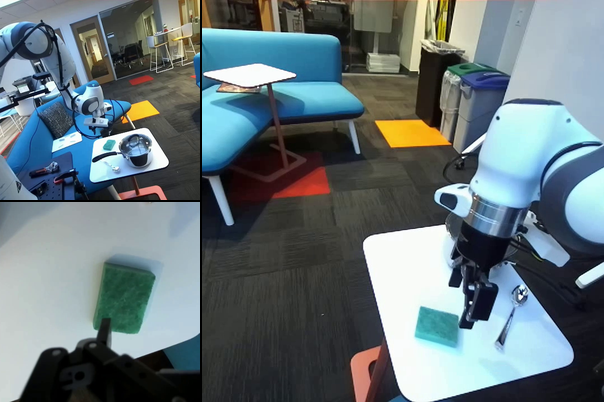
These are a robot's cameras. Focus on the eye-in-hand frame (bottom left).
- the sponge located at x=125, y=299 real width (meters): 0.062
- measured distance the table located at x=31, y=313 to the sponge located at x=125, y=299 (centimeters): 11.7
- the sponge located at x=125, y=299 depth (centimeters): 24.7
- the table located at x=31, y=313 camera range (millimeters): 251
